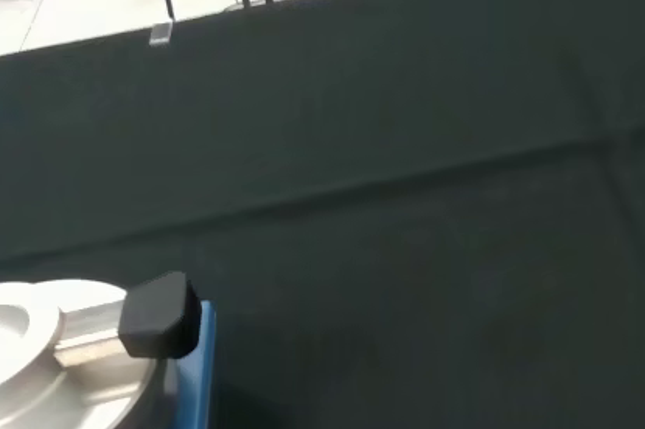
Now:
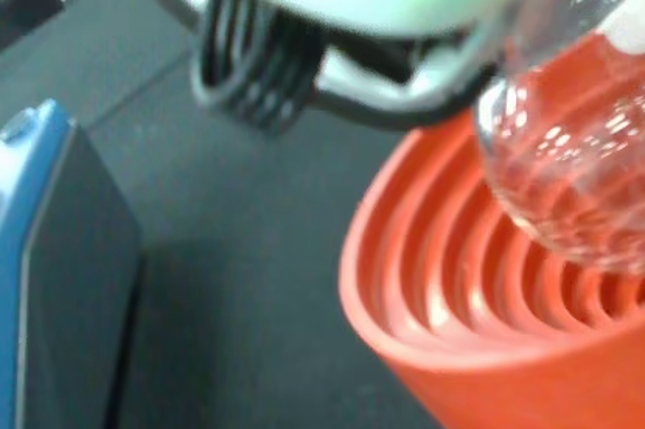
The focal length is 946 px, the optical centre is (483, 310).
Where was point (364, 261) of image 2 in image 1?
out of view
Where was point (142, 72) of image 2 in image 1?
[207, 191]
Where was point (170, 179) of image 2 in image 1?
[240, 328]
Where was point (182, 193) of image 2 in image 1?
[251, 348]
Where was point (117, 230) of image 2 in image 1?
[218, 378]
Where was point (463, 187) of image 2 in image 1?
out of view
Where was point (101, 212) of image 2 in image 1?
[217, 369]
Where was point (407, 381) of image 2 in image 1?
out of view
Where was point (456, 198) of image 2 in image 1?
out of view
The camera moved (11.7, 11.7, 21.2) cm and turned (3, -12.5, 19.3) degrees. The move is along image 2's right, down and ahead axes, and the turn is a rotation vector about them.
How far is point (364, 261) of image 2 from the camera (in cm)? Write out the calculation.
In image 1: out of view, so can't triangulate
Estimated depth ≈ 15.6 cm
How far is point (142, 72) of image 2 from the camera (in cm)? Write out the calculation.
In image 1: (207, 191)
Lens distortion: small
Corrected for the turn = (207, 191) rotated by (-3, 12.5, -19.3) degrees = (403, 304)
Shift in x = 403 − 142 = 261 px
Pixels from centre = 403 − 483 = -80 px
Depth = (focal length × move right − pixels from centre × move ahead) ÷ shift = (946 × 11.7 − (-80) × 21.2) ÷ 261 = (11068.2 − (-1696)) ÷ 261 = 12764.2 ÷ 261 = 48.9 cm
